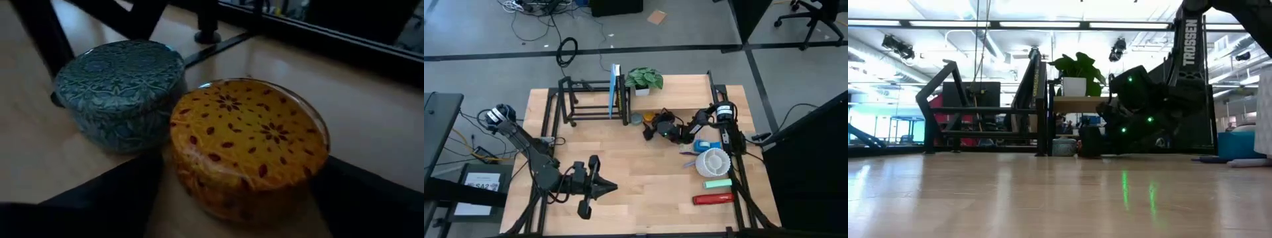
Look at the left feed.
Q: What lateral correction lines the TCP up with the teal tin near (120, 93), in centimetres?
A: left by 5.4
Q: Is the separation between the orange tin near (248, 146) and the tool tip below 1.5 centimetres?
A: Nope.
